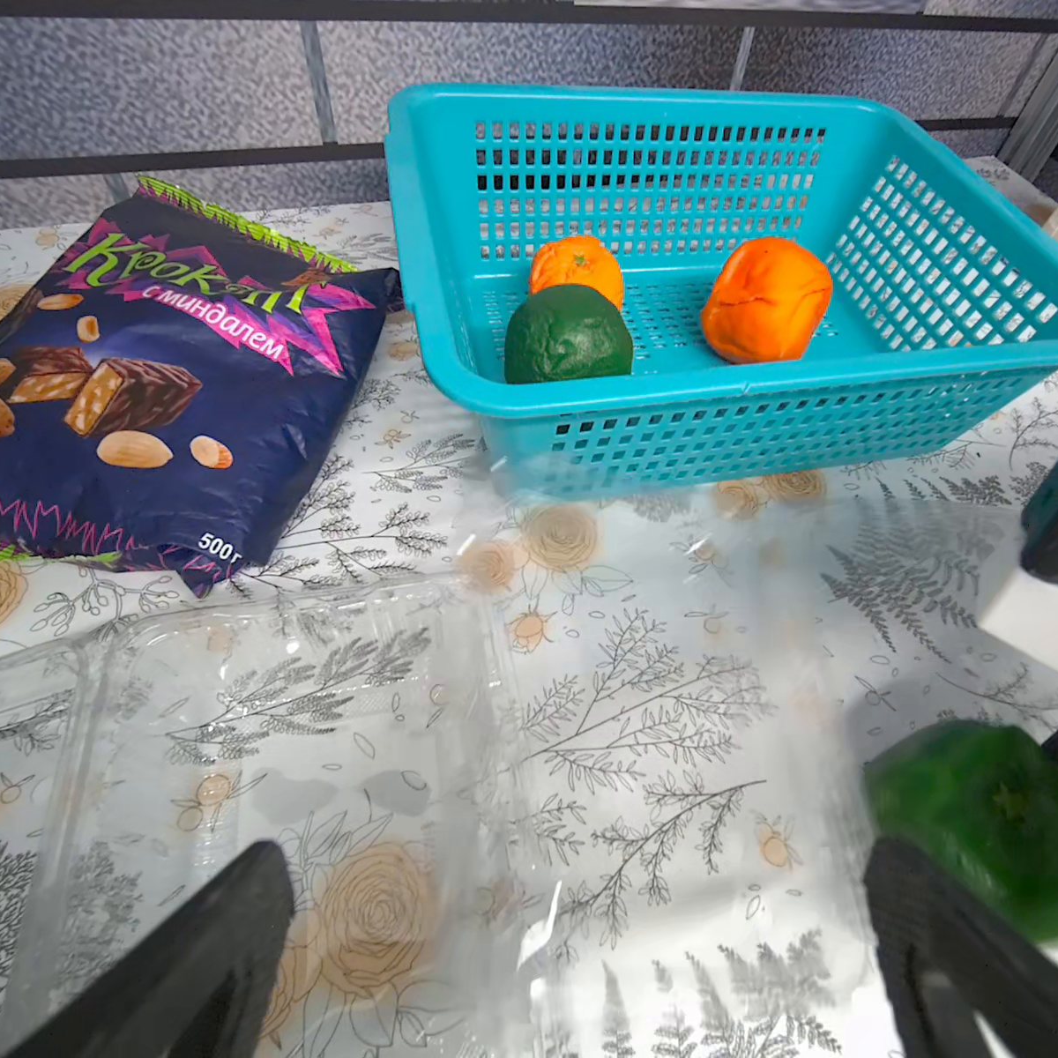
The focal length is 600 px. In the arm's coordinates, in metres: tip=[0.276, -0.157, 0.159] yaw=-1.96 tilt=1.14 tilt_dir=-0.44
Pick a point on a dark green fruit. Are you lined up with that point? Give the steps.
Dark green fruit: at (570, 339)
Spot straight below the gripper: (524, 951)
Offset right in the image ≈ 0.008 m
Offset up in the image ≈ 0.229 m
Image right, in the arm's axes = (cos(yaw), sin(yaw)) = (cos(-1.96), sin(-1.96)) = (-0.379, -0.925)
Image up, in the arm's axes = (-sin(yaw), cos(yaw)) = (0.925, -0.379)
Move = offset right × image right + offset up × image up = 0.008 × (-0.379, -0.925) + 0.229 × (0.925, -0.379) = (0.209, -0.094) m
Target = tip + move = (0.276, -0.157) + (0.209, -0.094) = (0.485, -0.251) m
Length of the move = √(0.209² + (-0.094)²) = 0.229 m
Lined up (within 0.02 m)? 0.229 ≥ 0.02, so no
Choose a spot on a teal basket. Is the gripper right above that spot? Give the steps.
Teal basket: at (676, 174)
Spot straight below the gripper: (524, 951)
Offset right in the image ≈ 0.079 m
Offset up in the image ≈ 0.404 m
Image right, in the arm's axes = (cos(yaw), sin(yaw)) = (cos(-1.96), sin(-1.96)) = (-0.379, -0.925)
Image up, in the arm's axes = (-sin(yaw), cos(yaw)) = (0.925, -0.379)
Move = offset right × image right + offset up × image up = 0.079 × (-0.379, -0.925) + 0.404 × (0.925, -0.379) = (0.344, -0.226) m
Target = tip + move = (0.276, -0.157) + (0.344, -0.226) = (0.620, -0.383) m
Length of the move = √(0.344² + (-0.226)²) = 0.412 m
Lined up (within 0.02 m)? 0.412 ≥ 0.02, so no
